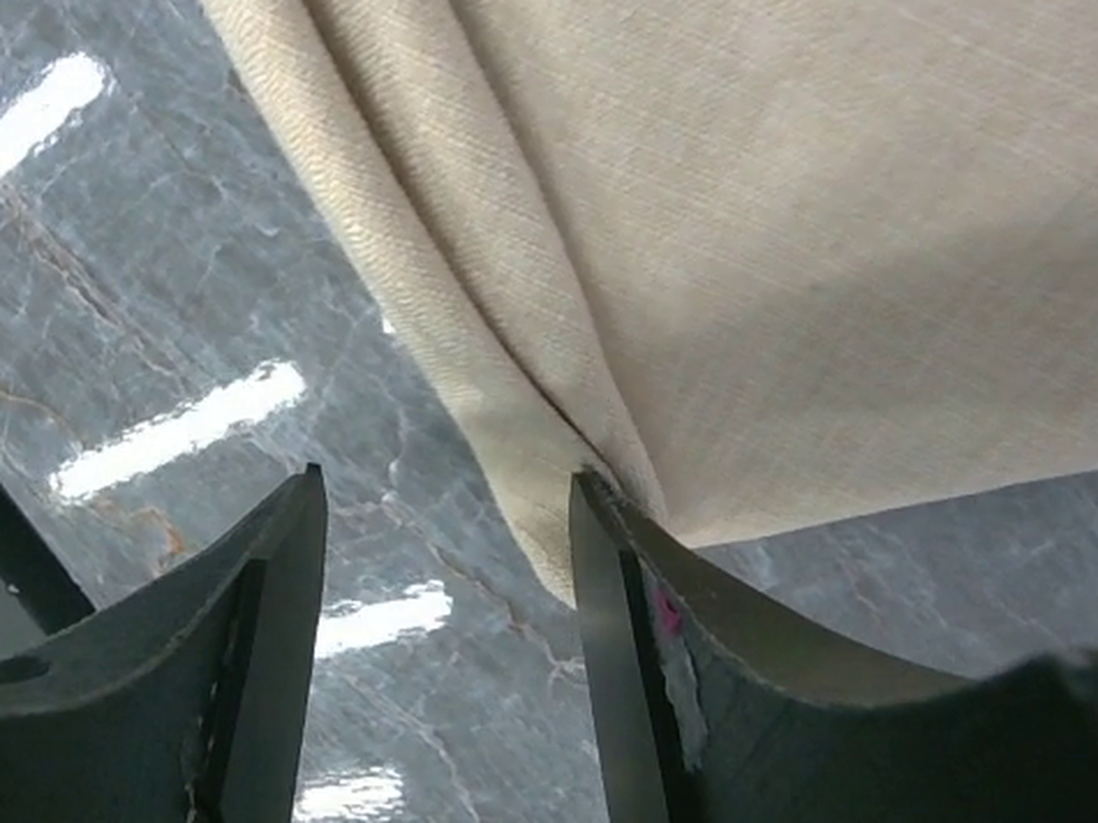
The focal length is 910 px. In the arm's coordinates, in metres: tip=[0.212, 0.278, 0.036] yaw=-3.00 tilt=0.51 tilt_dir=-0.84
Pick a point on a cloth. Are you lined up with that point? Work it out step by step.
Cloth: pixel (752, 156)
Going straight down, the gripper lands at: (476, 446)
Error right in the picture ≈ 0.041 m
Error up in the picture ≈ 0.055 m
Picture right, in the arm's axes = (cos(yaw), sin(yaw)) = (cos(-3.00), sin(-3.00)) = (-0.990, -0.141)
Picture up, in the arm's axes = (-sin(yaw), cos(yaw)) = (0.141, -0.990)
Move = error right × picture right + error up × picture up = 0.041 × (-0.990, -0.141) + 0.055 × (0.141, -0.990) = (-0.033, -0.060) m
Target = tip + move = (0.212, 0.278) + (-0.033, -0.060) = (0.179, 0.218) m
Length of the move = √((-0.033)² + (-0.060)²) = 0.068 m
Lined up (within 0.02 m)? 0.068 ≥ 0.02, so no
